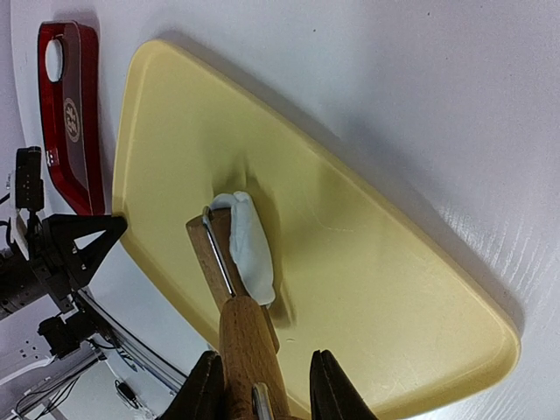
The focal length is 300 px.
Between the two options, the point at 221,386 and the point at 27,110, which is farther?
the point at 27,110

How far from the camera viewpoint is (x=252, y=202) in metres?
0.167

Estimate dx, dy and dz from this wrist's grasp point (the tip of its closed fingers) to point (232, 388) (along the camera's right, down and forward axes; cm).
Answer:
(-1.5, 0.4, -1.2)

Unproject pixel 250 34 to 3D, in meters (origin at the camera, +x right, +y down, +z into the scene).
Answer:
(-0.012, -0.090, 0.137)

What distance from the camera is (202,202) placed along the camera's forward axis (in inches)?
8.09

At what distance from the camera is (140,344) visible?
18.14 inches

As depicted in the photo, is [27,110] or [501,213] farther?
[27,110]

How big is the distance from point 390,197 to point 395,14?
8.1 cm

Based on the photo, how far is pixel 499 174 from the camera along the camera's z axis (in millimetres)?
99

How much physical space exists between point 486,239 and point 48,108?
484mm

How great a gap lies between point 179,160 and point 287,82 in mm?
101

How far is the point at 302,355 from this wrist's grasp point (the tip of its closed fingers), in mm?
135

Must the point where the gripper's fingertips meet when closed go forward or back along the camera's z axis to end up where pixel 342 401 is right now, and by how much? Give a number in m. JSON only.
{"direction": "back", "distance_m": 0.031}

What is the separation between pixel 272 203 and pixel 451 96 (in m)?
0.109

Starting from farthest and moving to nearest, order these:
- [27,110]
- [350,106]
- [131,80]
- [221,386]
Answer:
[27,110]
[131,80]
[350,106]
[221,386]

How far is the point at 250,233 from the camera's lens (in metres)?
0.161

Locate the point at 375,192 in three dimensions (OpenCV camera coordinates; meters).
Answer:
(0.047, -0.008, 0.134)

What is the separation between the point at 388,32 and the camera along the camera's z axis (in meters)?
0.103

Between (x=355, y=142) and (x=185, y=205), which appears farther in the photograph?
(x=185, y=205)

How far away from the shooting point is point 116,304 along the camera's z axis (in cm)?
45.5

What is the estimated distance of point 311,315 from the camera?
18.9 centimetres

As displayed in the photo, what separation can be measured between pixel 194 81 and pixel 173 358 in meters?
0.389

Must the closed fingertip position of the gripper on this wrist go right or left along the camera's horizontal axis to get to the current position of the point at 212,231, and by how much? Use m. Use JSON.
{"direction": "left", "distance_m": 0.036}

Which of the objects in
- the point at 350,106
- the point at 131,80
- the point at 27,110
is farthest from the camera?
the point at 27,110

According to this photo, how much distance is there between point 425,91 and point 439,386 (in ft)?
0.570

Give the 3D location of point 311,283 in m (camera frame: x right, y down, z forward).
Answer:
(0.022, 0.045, 0.178)

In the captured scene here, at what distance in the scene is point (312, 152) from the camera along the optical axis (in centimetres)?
14.4
